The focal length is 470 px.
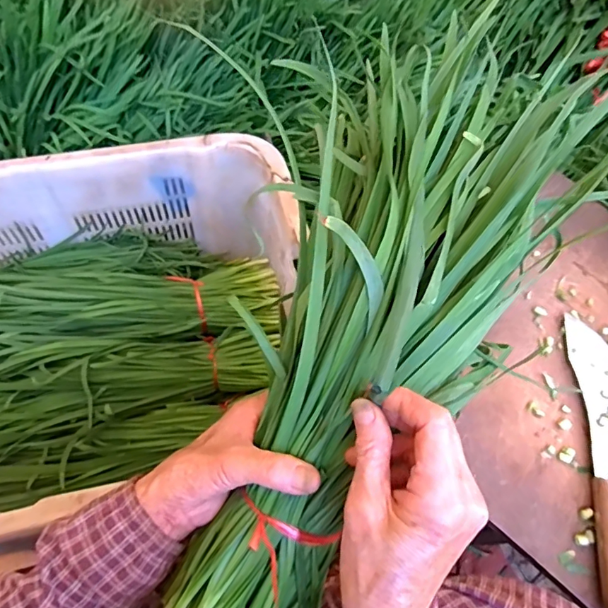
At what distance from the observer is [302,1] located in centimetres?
75.2

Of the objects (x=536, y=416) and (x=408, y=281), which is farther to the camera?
(x=536, y=416)

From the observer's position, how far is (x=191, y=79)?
761 millimetres

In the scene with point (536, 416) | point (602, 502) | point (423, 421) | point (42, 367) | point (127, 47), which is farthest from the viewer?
point (127, 47)

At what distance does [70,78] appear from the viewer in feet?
2.28

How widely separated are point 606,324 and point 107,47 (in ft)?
2.48

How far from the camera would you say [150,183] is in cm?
69.9

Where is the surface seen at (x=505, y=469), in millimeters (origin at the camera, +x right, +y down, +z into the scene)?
(194, 160, 451)

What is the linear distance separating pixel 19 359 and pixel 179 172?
1.095 ft

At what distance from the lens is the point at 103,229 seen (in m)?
0.74

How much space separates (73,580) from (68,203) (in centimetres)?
53.4

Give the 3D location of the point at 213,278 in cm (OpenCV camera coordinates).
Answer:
(-13.8, -3.8, 72.4)

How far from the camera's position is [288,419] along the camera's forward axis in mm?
293

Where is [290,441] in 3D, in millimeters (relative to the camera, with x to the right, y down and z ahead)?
(-9, 87, 295)

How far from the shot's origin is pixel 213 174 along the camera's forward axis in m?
0.71

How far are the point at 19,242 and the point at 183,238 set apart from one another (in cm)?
24.4

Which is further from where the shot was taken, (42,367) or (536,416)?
(42,367)

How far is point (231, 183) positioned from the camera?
28.54 inches

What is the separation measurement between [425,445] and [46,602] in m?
0.26

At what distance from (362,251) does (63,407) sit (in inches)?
19.42

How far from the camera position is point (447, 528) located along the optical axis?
9.06 inches

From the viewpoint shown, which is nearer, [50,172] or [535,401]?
[535,401]

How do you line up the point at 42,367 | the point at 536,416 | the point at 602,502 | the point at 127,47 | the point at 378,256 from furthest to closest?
the point at 127,47 > the point at 42,367 > the point at 536,416 > the point at 602,502 > the point at 378,256
